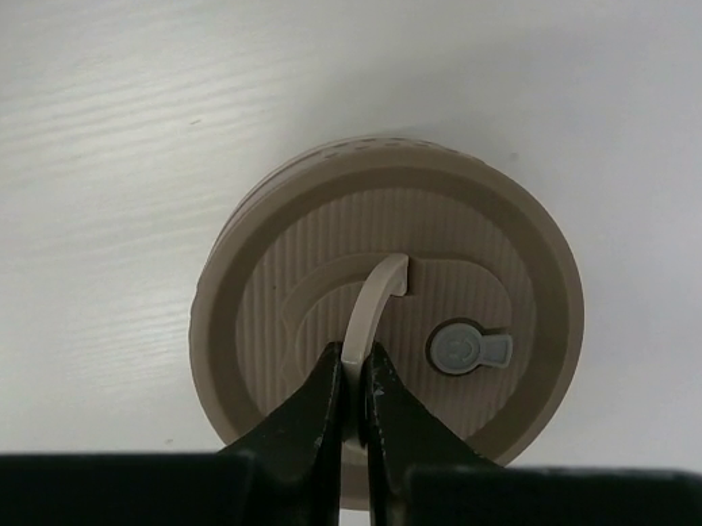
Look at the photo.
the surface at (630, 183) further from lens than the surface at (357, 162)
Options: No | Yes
Yes
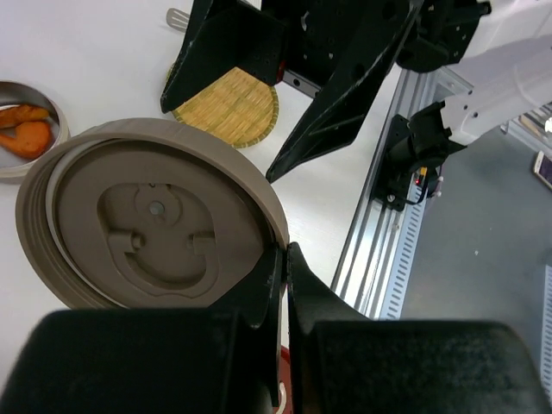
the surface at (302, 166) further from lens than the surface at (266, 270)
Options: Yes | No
Yes
